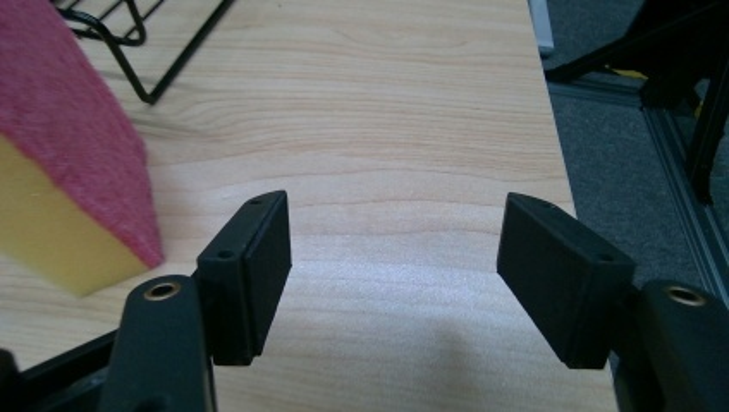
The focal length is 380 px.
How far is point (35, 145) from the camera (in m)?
0.085
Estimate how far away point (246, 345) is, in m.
0.072
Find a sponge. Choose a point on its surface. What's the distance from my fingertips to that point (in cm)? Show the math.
Where the fingertips would meet: pixel (393, 227), depth ≈ 11.2 cm
Sponge: pixel (79, 230), depth ≈ 10.8 cm
Forward = object depth - fingertip depth = 10.8 - 11.2 = -0.4 cm
Right of the fingertips ≈ -9.1 cm
Down from the fingertips ≈ 0.1 cm
Distance = √(forward² + right² + down²) = √((-0.4)² + (-9.1)² + 0.1²) = 9.1 cm
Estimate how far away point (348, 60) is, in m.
0.203
